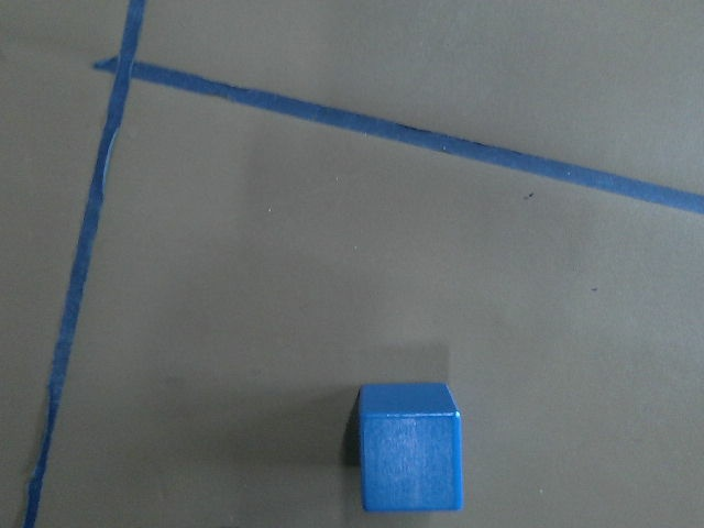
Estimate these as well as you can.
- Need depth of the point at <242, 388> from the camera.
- That's 30.2 centimeters.
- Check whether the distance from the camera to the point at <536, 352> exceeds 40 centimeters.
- no
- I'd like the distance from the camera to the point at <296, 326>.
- Somewhere near 29.8 centimeters.
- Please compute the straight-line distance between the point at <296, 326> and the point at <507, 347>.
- 12.2 centimeters
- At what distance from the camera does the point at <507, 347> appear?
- About 29.2 centimeters from the camera.
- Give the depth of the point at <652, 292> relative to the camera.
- Looks like 28.6 centimeters.
